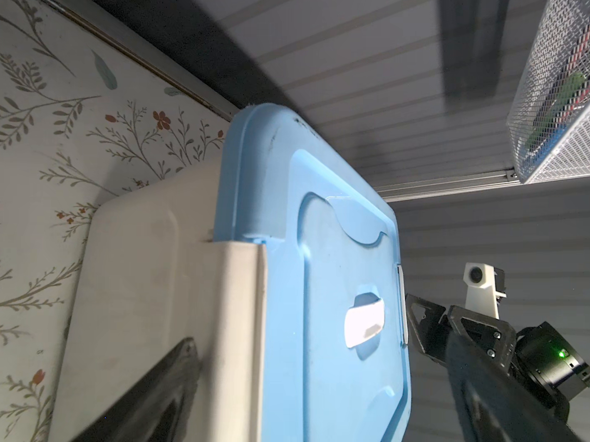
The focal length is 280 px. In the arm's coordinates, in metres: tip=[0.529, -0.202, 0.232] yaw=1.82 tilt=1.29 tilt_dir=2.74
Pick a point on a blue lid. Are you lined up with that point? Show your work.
Blue lid: pixel (296, 201)
Where the gripper would land if lowered straight down: (240, 351)
Error right in the image ≈ 0.027 m
Error up in the image ≈ 0.066 m
Image right, in the arm's axes = (cos(yaw), sin(yaw)) = (cos(1.82), sin(1.82)) = (-0.247, 0.969)
Image up, in the arm's axes = (-sin(yaw), cos(yaw)) = (-0.969, -0.247)
Move = error right × image right + error up × image up = 0.027 × (-0.247, 0.969) + 0.066 × (-0.969, -0.247) = (-0.071, 0.010) m
Target = tip + move = (0.529, -0.202) + (-0.071, 0.010) = (0.458, -0.192) m
Length of the move = √((-0.071)² + 0.010²) = 0.072 m
Lined up (within 0.02 m)? 0.072 ≥ 0.02, so no
